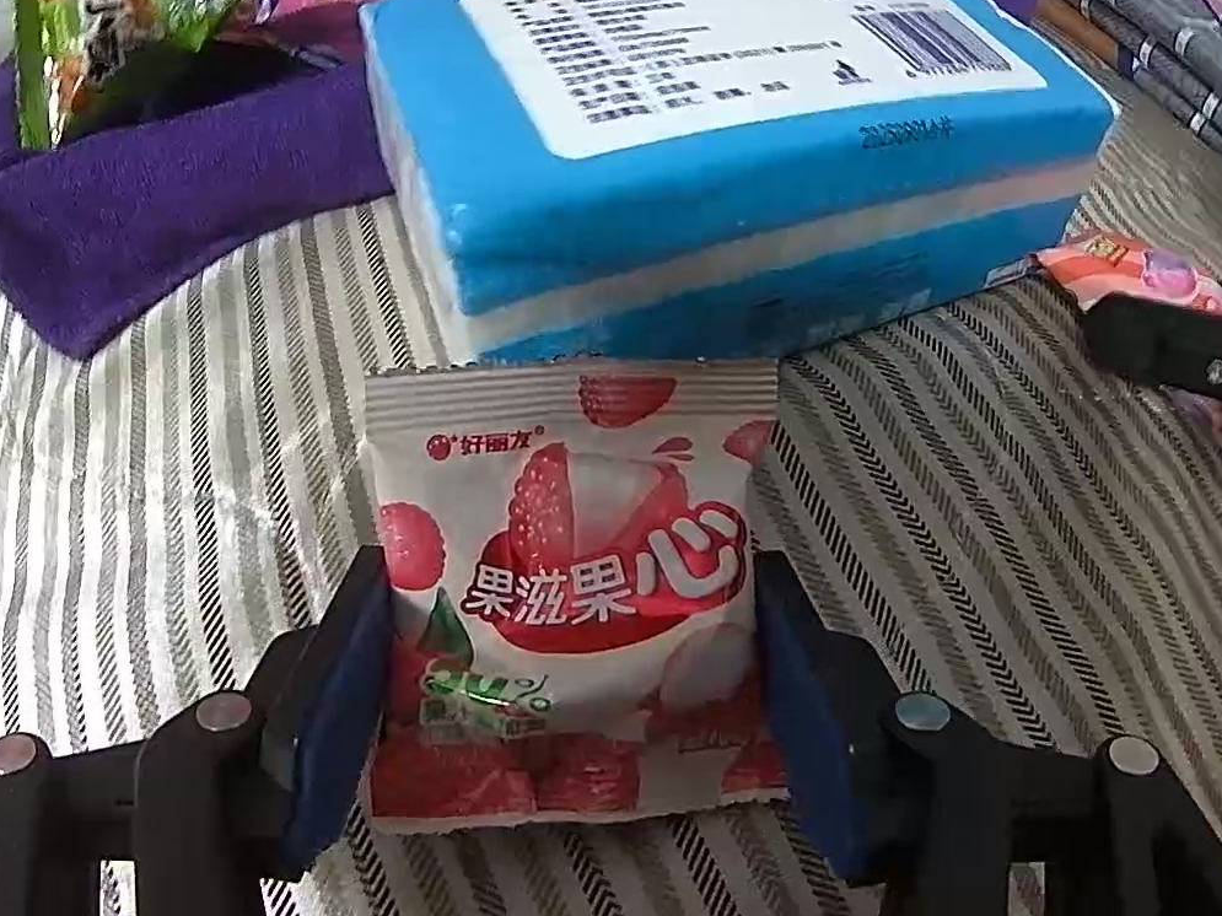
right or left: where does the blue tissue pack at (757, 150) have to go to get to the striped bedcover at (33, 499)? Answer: Left
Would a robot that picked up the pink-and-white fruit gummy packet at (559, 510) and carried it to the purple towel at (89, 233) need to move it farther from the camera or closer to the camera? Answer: Farther
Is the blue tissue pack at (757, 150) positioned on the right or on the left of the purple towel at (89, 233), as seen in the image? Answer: Right
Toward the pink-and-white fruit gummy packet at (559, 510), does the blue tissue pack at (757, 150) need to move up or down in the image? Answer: Down
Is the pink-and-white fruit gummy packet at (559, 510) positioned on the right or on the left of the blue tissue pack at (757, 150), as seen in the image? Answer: Left
